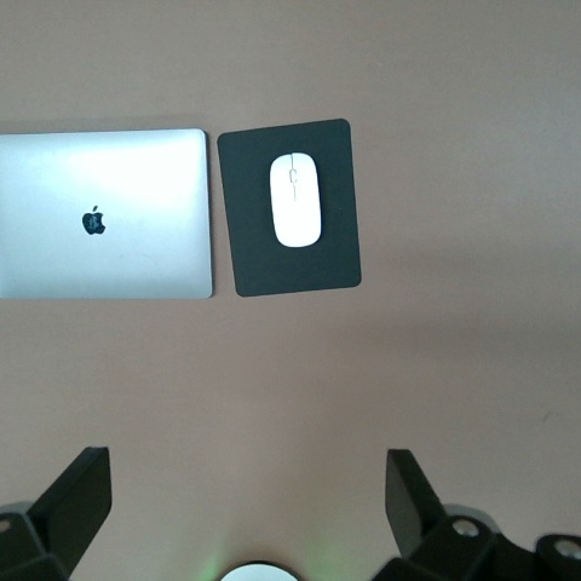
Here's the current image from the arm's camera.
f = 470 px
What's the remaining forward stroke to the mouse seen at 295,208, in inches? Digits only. 16.8
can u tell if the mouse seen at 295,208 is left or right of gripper right
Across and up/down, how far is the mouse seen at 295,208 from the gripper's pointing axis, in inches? right by 1.3, up by 5.2
